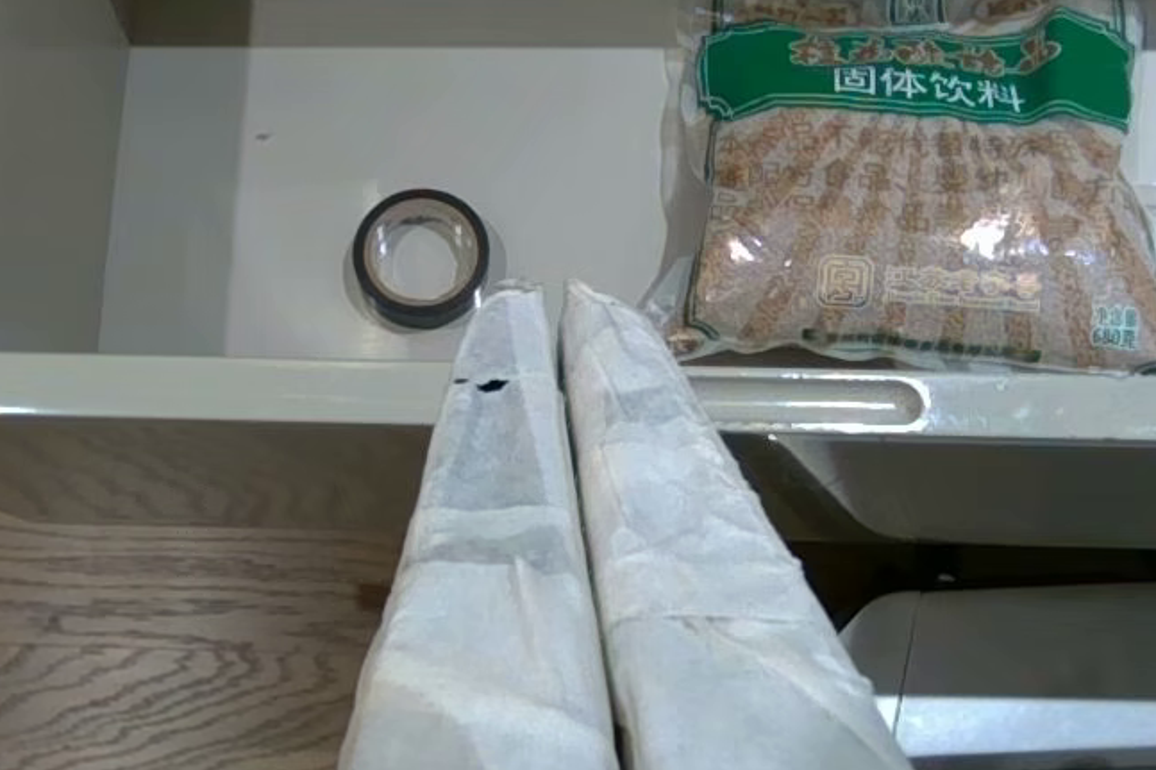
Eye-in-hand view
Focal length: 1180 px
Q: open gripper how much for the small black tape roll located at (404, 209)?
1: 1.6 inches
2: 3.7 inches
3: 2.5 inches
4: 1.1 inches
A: 3
